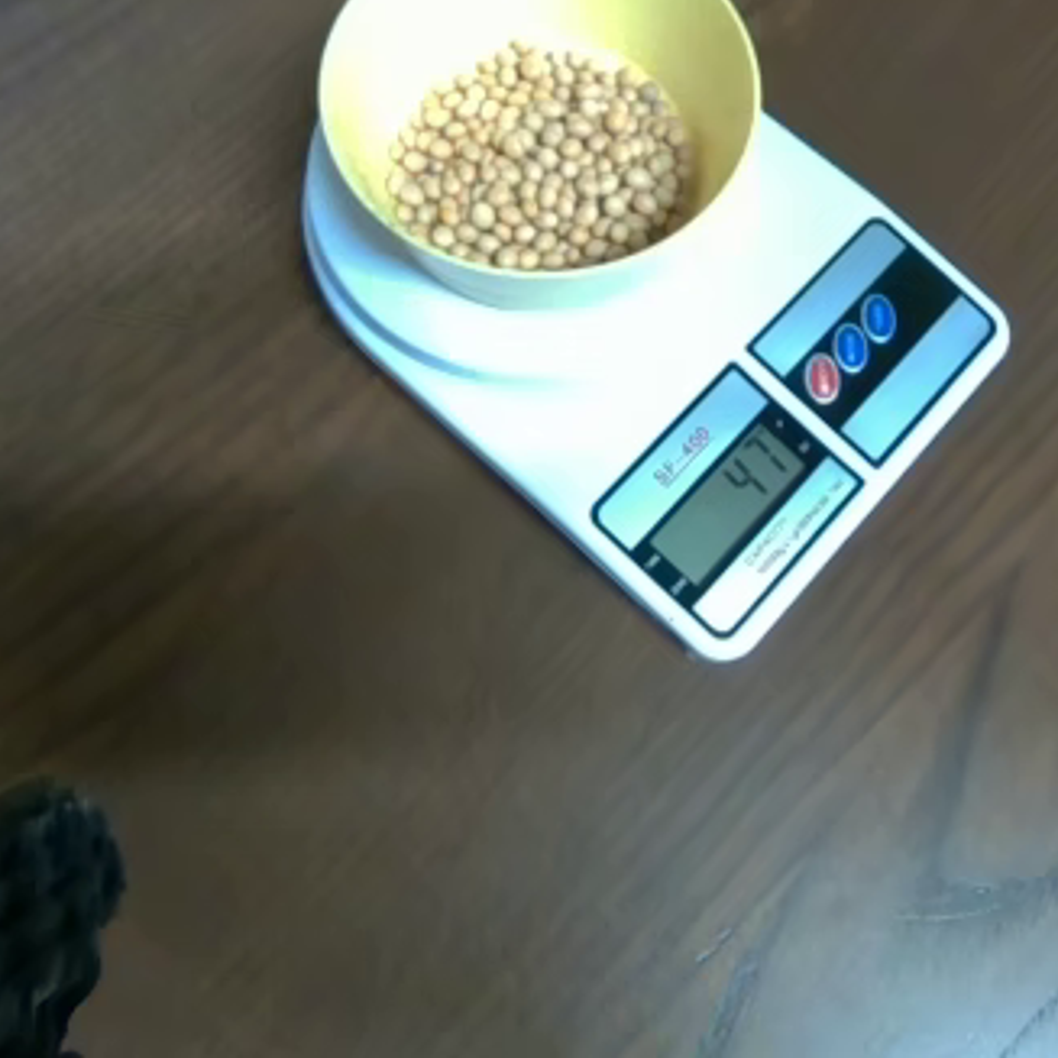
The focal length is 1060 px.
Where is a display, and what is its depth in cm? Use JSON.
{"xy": [752, 477], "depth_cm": 31.7}
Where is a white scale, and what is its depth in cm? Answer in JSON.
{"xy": [710, 412], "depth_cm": 32.0}
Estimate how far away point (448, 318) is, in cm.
30.5
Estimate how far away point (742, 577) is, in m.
0.308
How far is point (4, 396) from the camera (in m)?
0.335
